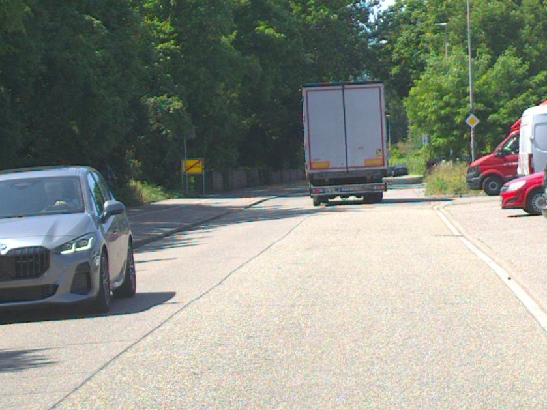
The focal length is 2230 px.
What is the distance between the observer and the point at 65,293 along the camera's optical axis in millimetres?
22661

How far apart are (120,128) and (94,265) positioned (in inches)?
1917

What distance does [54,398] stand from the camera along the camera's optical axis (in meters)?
14.7

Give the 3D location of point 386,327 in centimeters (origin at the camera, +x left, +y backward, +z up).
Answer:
(-101, -1986, -108)

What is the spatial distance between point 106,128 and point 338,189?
294 inches

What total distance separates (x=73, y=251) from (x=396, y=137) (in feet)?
153

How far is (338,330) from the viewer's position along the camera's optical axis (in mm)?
19526

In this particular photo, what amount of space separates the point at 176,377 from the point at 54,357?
239 centimetres

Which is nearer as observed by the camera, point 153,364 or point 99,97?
point 153,364

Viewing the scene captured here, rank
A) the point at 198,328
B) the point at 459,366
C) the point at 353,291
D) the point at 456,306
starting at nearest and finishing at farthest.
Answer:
1. the point at 459,366
2. the point at 198,328
3. the point at 456,306
4. the point at 353,291

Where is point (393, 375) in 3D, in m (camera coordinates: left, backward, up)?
(-0.84, -15.70, -1.20)

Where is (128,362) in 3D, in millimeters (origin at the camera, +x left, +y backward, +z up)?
(1092, -16867, -1179)

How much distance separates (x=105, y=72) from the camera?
6698 cm

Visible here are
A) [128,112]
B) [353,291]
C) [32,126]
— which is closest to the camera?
[353,291]

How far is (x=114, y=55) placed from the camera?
223 feet

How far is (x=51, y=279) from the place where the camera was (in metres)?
22.6

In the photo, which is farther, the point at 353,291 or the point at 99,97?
the point at 99,97

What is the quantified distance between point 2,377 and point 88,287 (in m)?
6.24

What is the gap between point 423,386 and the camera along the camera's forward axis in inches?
592

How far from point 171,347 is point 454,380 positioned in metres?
3.26

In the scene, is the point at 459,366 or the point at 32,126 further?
the point at 32,126

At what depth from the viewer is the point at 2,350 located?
760 inches

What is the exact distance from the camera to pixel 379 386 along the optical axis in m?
15.0
